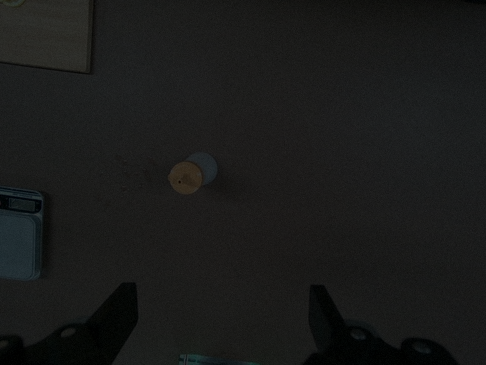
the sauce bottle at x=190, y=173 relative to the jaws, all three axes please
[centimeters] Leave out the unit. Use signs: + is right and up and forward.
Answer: [-7.2, 4.0, 31.1]
